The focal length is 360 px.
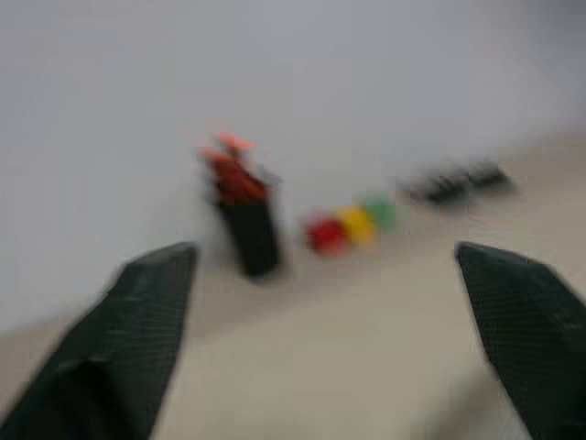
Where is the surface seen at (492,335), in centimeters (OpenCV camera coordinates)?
(4.7, 2.7, 8.4)

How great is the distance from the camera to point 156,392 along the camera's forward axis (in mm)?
74

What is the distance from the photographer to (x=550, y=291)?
6.8cm

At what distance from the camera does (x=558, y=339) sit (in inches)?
2.38

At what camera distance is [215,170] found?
0.436m

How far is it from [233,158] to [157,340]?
38.2 centimetres

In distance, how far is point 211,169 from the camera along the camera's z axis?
438 mm

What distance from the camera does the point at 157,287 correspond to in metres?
0.072

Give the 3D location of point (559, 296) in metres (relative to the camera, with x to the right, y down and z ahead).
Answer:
(0.050, 0.014, 0.066)

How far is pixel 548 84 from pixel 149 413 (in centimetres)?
110.0

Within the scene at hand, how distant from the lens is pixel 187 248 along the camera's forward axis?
9.7cm

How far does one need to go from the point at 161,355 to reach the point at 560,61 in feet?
3.721

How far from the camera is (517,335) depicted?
72 mm

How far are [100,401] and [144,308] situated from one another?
0.016 meters

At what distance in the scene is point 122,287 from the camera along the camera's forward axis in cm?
6.9

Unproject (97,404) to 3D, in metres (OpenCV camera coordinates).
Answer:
(-0.033, 0.031, 0.060)

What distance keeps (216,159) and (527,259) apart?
1.282 feet
